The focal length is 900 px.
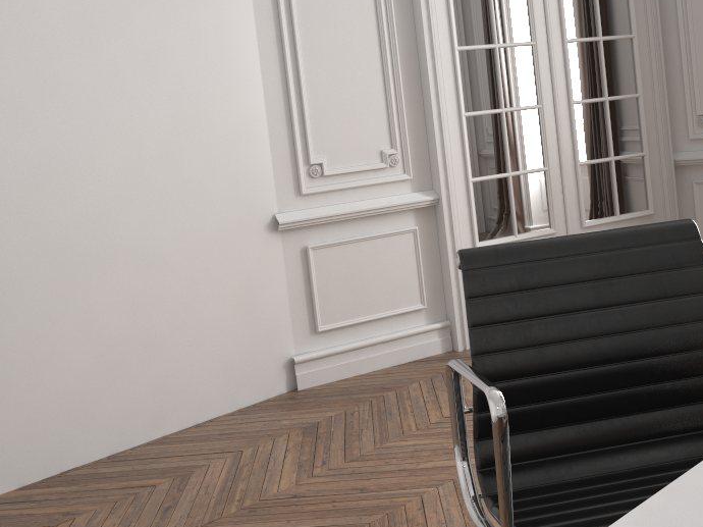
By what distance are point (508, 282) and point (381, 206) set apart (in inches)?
106

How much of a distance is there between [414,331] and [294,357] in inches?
24.4

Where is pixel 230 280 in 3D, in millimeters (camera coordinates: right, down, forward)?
(-525, 72, 4004)

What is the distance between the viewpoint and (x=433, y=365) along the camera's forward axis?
435cm

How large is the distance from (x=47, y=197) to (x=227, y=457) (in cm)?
119

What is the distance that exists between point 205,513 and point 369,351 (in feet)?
5.00

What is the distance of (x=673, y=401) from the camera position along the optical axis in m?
1.67

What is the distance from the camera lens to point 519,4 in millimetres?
4550

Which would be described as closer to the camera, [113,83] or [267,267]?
[113,83]

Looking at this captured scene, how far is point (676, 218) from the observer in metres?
5.09

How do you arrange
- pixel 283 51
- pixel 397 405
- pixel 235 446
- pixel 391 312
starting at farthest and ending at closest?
pixel 391 312 → pixel 283 51 → pixel 397 405 → pixel 235 446

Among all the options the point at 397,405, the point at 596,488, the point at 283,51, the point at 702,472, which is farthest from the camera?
the point at 283,51

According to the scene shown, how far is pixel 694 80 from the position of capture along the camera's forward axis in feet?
16.2

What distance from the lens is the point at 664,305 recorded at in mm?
1654

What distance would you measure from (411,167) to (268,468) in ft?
5.64

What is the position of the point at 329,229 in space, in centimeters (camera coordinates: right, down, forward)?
(-10, -16, 427)

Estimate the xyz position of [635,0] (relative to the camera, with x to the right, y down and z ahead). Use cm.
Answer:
(160, -147, 487)

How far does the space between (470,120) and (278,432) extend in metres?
1.83

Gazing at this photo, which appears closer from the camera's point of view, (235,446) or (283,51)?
(235,446)

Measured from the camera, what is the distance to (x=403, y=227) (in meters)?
4.43

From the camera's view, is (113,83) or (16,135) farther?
(113,83)

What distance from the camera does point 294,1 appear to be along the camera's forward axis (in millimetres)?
4084

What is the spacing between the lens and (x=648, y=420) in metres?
1.67
